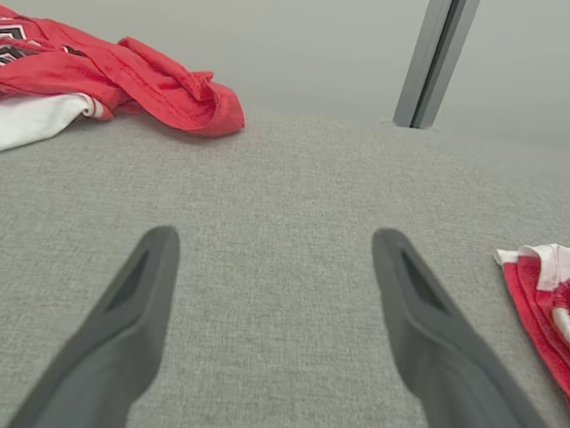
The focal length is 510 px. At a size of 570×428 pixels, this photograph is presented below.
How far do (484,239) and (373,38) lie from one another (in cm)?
45.8

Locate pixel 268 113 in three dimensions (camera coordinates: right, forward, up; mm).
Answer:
(-14, 441, 88)

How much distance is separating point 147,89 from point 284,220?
161mm

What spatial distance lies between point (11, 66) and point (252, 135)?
174mm

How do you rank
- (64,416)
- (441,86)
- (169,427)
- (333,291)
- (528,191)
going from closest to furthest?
1. (64,416)
2. (169,427)
3. (333,291)
4. (528,191)
5. (441,86)

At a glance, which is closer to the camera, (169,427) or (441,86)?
(169,427)

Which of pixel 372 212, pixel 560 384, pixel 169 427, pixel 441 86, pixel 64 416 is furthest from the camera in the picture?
pixel 441 86

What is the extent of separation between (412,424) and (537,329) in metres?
0.086

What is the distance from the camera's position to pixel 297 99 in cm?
73.9

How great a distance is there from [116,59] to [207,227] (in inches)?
7.39

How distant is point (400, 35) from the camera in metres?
0.684

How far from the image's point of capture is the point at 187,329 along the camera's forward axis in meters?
0.225

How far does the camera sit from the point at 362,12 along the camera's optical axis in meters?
0.668

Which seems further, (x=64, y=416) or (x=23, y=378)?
(x=23, y=378)

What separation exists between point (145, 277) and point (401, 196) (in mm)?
271

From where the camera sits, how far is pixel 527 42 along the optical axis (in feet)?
2.248

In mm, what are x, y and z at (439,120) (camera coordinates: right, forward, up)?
(233, 759, 142)

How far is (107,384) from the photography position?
0.071 meters

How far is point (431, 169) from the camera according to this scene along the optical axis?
0.384m

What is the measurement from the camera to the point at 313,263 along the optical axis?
10.62 inches

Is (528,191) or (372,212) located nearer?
(372,212)

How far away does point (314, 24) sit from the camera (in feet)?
2.222

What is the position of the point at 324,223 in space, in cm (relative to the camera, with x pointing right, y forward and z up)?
(2.4, 29.9, -0.6)
